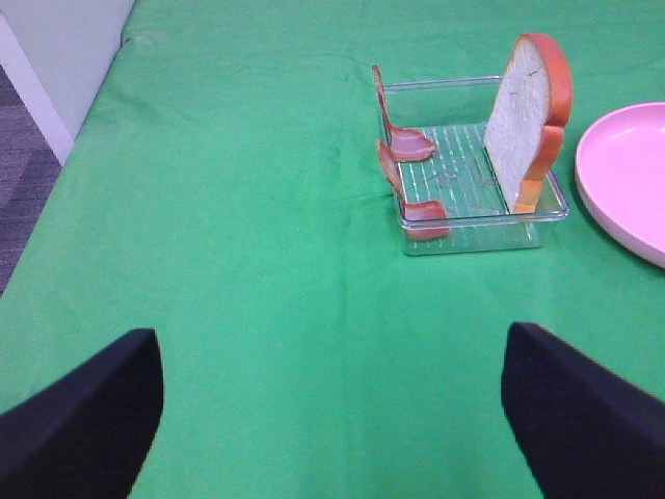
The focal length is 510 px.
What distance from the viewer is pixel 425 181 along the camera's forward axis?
1.642 ft

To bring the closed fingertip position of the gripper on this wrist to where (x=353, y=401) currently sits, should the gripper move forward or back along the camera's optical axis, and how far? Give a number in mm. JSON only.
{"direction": "forward", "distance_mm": 244}

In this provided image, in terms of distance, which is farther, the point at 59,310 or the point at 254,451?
the point at 59,310

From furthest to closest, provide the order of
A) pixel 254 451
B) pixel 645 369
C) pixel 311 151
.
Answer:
pixel 311 151 → pixel 645 369 → pixel 254 451

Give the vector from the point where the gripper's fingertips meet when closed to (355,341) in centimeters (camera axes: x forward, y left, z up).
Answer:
(27.3, -2.0, -5.6)

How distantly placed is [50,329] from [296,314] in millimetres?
197

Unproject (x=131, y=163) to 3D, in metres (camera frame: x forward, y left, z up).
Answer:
(0.537, 0.208, 0.066)

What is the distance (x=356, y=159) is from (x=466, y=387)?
0.25 meters

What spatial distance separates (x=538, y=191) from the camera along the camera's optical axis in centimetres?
43.2

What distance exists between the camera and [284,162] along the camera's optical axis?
52.8cm

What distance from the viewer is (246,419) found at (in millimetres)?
360

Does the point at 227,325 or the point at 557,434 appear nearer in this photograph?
the point at 557,434

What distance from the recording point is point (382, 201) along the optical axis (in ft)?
1.60

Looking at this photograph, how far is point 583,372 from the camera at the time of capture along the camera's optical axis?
9.3 centimetres

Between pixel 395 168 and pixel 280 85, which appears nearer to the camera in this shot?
pixel 395 168

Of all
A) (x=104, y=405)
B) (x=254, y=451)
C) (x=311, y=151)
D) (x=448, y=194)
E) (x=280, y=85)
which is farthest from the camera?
(x=280, y=85)

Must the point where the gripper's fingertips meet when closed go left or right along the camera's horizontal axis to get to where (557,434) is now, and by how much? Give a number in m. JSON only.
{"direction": "right", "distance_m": 0.043}

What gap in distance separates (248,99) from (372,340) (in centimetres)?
33.9

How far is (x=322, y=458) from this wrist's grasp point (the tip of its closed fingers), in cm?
25.1

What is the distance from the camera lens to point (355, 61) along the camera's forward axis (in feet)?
2.11

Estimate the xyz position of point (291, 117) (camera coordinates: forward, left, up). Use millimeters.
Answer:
(575, 44, 122)

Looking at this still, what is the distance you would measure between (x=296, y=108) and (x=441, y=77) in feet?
0.58

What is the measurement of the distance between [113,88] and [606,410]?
0.65 metres

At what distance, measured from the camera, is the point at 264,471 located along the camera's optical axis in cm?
33.7

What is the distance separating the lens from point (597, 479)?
8.4cm

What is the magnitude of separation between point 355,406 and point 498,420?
0.318ft

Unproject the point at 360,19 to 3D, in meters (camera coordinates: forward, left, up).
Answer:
(0.708, -0.040, 0.285)
